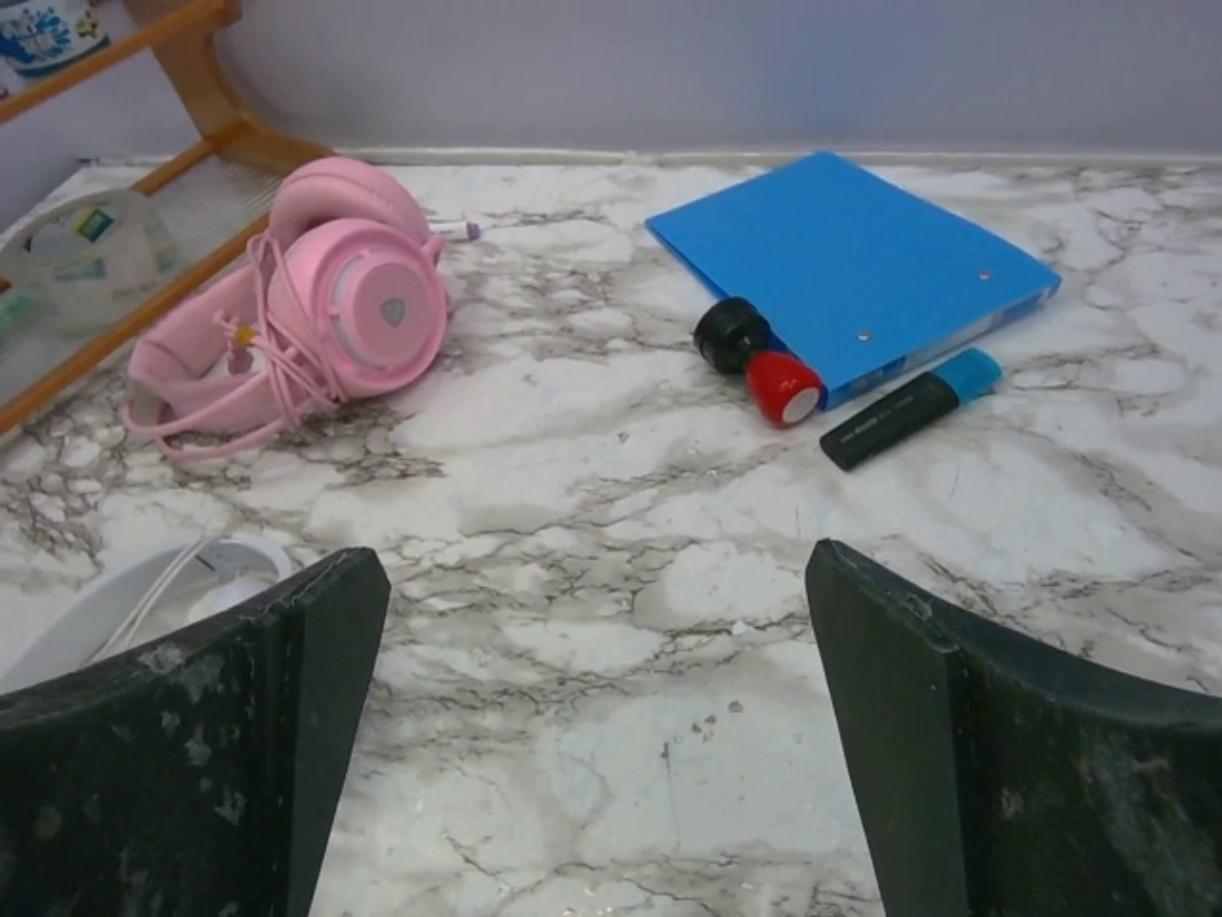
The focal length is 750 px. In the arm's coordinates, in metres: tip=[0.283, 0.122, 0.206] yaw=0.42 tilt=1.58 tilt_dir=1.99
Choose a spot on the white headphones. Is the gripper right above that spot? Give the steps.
White headphones: pixel (96, 629)
Going straight down, the gripper lands at: (674, 832)
Error right in the image ≈ -0.301 m
Error up in the image ≈ 0.108 m
Image right, in the arm's axes = (cos(yaw), sin(yaw)) = (cos(0.42), sin(0.42)) = (0.913, 0.408)
Image up, in the arm's axes = (-sin(yaw), cos(yaw)) = (-0.408, 0.913)
Move = error right * image right + error up * image up = -0.301 * (0.913, 0.408) + 0.108 * (-0.408, 0.913) = (-0.319, -0.024) m
New position = tip + move = (0.283, 0.122) + (-0.319, -0.024) = (-0.036, 0.098) m
Distance to move = sqrt((-0.319)^2 + (-0.024)^2) = 0.320 m
Lined up (within 0.02 m)? 0.320 >= 0.02, so no
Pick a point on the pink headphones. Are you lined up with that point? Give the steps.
Pink headphones: pixel (337, 300)
Going straight down, the gripper lands at: (674, 832)
Error right in the image ≈ -0.165 m
Error up in the image ≈ 0.256 m
Image right, in the arm's axes = (cos(yaw), sin(yaw)) = (cos(0.42), sin(0.42)) = (0.913, 0.408)
Image up, in the arm's axes = (-sin(yaw), cos(yaw)) = (-0.408, 0.913)
Move = error right * image right + error up * image up = -0.165 * (0.913, 0.408) + 0.256 * (-0.408, 0.913) = (-0.255, 0.166) m
New position = tip + move = (0.283, 0.122) + (-0.255, 0.166) = (0.028, 0.288) m
Distance to move = sqrt((-0.255)^2 + 0.166^2) = 0.304 m
Lined up (within 0.02 m)? 0.304 >= 0.02, so no
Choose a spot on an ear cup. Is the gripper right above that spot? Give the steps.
Ear cup: pixel (329, 190)
Going straight down, the gripper lands at: (674, 832)
Error right in the image ≈ -0.181 m
Error up in the image ≈ 0.338 m
Image right, in the arm's axes = (cos(yaw), sin(yaw)) = (cos(0.42), sin(0.42)) = (0.913, 0.408)
Image up, in the arm's axes = (-sin(yaw), cos(yaw)) = (-0.408, 0.913)
Move = error right * image right + error up * image up = -0.181 * (0.913, 0.408) + 0.338 * (-0.408, 0.913) = (-0.303, 0.235) m
New position = tip + move = (0.283, 0.122) + (-0.303, 0.235) = (-0.020, 0.357) m
Distance to move = sqrt((-0.303)^2 + 0.235^2) = 0.383 m
Lined up (within 0.02 m)? 0.383 >= 0.02, so no
